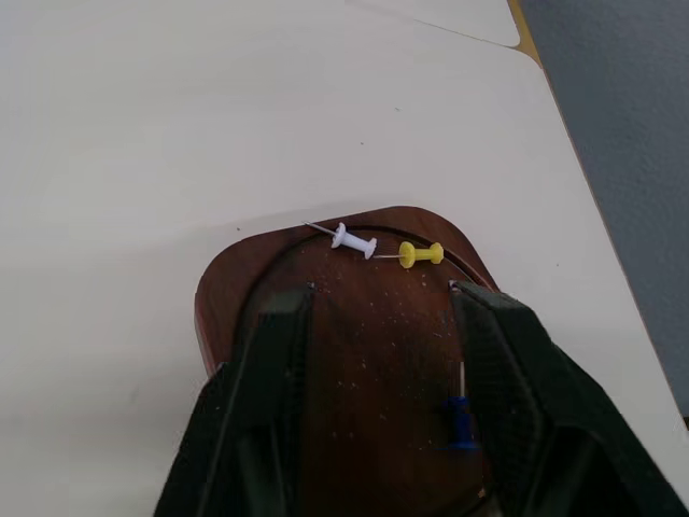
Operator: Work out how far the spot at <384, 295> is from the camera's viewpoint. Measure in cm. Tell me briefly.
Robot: The camera is separated from the spot at <384, 295> by 13.4 centimeters.
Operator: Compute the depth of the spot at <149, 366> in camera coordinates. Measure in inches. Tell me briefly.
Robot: The spot at <149, 366> sits 4.3 inches from the camera.
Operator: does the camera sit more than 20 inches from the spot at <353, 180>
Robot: nope
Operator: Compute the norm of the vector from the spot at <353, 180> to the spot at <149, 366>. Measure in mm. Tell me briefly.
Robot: The 3D distance between the spot at <353, 180> and the spot at <149, 366> comes to 97 millimeters.
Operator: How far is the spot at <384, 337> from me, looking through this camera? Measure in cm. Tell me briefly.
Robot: From the viewpoint of this photo, the spot at <384, 337> is 12.7 centimeters away.
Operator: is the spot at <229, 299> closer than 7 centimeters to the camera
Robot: nope
